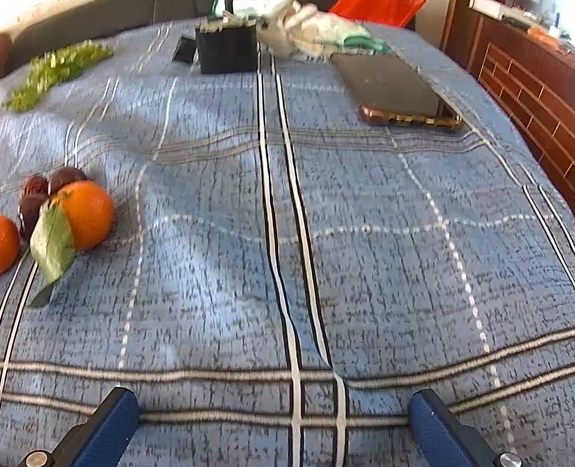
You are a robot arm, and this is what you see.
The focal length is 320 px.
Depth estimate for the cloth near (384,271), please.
Approx. 0.13 m
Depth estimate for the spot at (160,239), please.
Approx. 0.14 m
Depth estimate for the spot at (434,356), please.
Approx. 0.11 m
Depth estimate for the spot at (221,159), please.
Approx. 0.19 m
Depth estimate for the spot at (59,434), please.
Approx. 0.09 m
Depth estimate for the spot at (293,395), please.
Approx. 0.09 m
